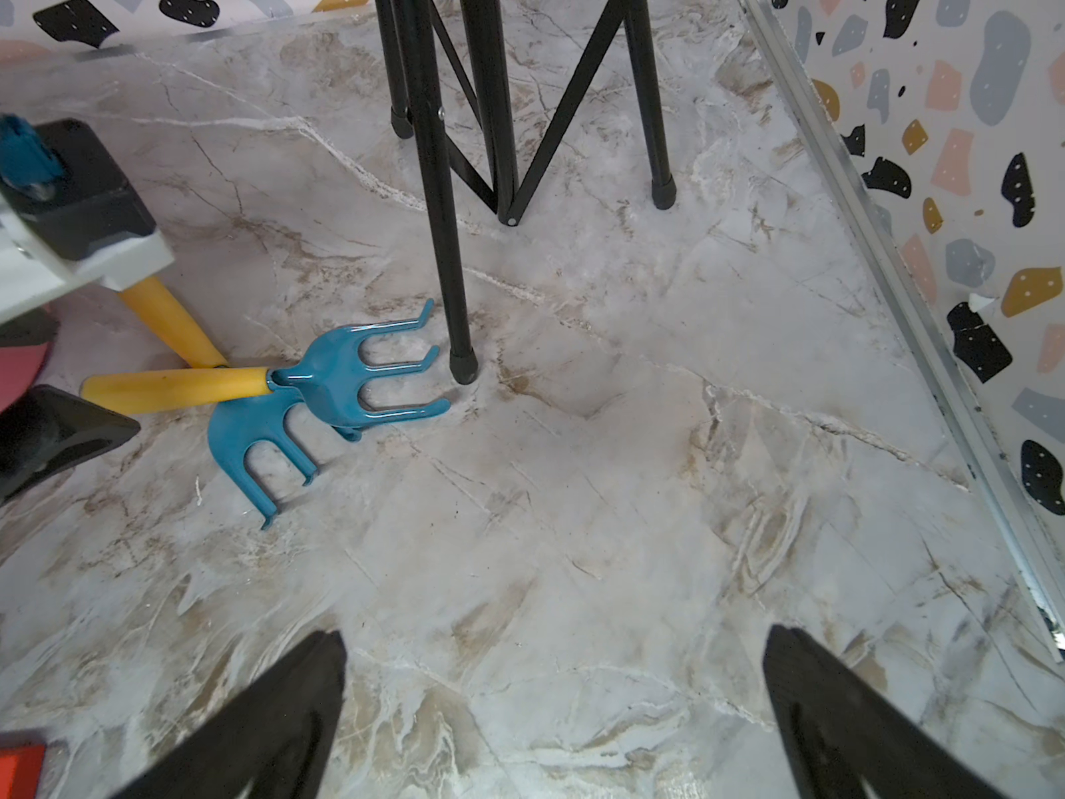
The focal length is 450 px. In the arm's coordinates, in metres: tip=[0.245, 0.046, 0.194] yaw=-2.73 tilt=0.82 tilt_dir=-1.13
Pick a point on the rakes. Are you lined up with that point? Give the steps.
Rakes: pixel (337, 387)
Where the gripper would land if it went straight down: (571, 603)
Offset right in the picture ≈ -0.154 m
Offset up in the picture ≈ 0.122 m
Picture right, in the arm's axes = (cos(yaw), sin(yaw)) = (cos(-2.73), sin(-2.73)) = (-0.916, -0.400)
Picture up, in the arm's axes = (-sin(yaw), cos(yaw)) = (0.400, -0.916)
Move = offset right × picture right + offset up × picture up = -0.154 × (-0.916, -0.400) + 0.122 × (0.400, -0.916) = (0.190, -0.050) m
Target = tip + move = (0.245, 0.046) + (0.190, -0.050) = (0.435, -0.004) m
Distance to move = √(0.190² + (-0.050)²) = 0.196 m
Lined up (within 0.02 m)? 0.196 ≥ 0.02, so no
